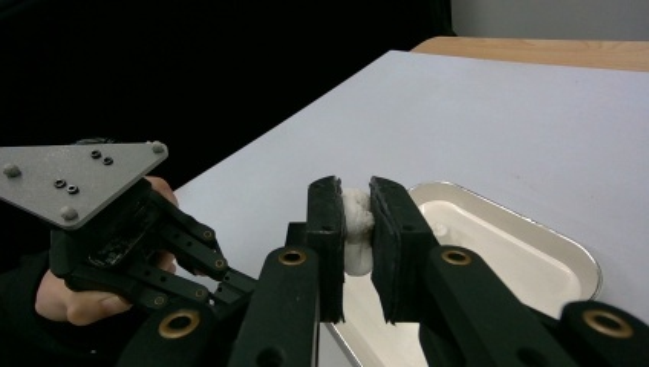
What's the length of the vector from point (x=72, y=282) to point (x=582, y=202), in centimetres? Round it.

34 cm

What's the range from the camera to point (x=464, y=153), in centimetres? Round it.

33 cm

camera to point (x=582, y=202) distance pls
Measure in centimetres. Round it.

24 cm

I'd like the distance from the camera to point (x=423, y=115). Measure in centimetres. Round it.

41 cm

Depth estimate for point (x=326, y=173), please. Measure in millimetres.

401 mm

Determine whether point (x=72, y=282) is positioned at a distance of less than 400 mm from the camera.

yes

